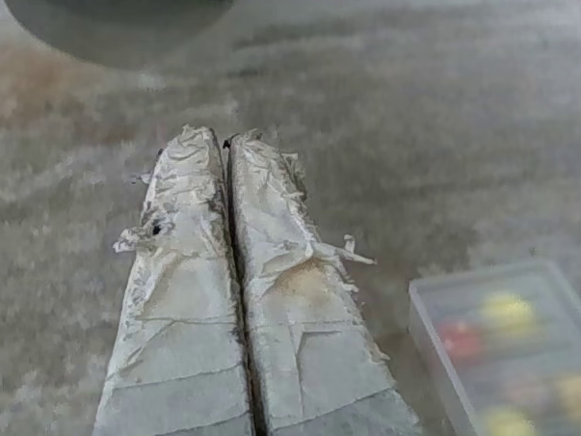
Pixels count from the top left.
Say how far point (342, 218) is from point (5, 144).
A: 13.6 inches
B: 22.9 inches
B
Say how far point (137, 70) is from point (539, 27).
A: 8.3 inches
B: 30.5 inches
C: 15.9 inches
D: 4.3 inches
B
Say how far point (382, 120) is from point (425, 328).
A: 59.7 inches
B: 32.2 inches
C: 17.3 inches
C
Is point (5, 144) nearer to the point the photo was taken from than point (65, 26)?
A: No
B: Yes
B
